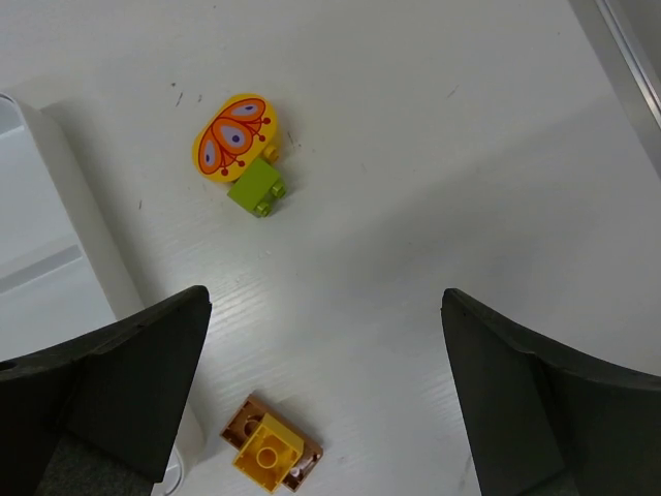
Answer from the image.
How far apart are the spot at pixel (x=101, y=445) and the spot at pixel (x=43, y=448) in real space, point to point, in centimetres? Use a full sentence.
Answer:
The Euclidean distance from the spot at pixel (x=101, y=445) to the spot at pixel (x=43, y=448) measures 1.7 centimetres.
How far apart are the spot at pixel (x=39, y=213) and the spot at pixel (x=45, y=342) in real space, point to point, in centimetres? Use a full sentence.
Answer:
The Euclidean distance from the spot at pixel (x=39, y=213) to the spot at pixel (x=45, y=342) measures 8.9 centimetres.
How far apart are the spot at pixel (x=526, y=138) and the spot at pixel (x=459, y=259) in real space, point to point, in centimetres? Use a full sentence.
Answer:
The Euclidean distance from the spot at pixel (x=526, y=138) to the spot at pixel (x=459, y=259) measures 10.3 centimetres.
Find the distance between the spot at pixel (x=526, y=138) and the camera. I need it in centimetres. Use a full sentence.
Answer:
The spot at pixel (x=526, y=138) has a depth from the camera of 29.6 centimetres.
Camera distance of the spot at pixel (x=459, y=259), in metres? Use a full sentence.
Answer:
In camera coordinates, the spot at pixel (x=459, y=259) has a depth of 0.289 metres.
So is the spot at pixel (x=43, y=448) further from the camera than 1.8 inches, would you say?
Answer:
yes
